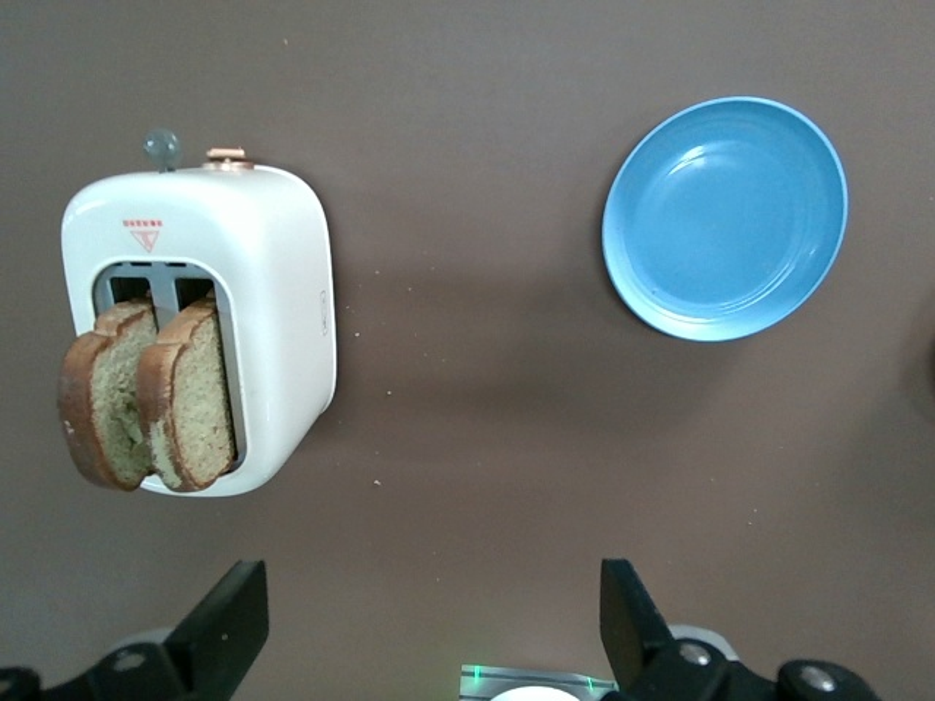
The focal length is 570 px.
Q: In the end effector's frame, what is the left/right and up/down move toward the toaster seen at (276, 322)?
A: Left by 0.121 metres; up by 0.066 metres.
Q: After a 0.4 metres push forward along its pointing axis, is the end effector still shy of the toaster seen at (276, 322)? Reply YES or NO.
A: NO.
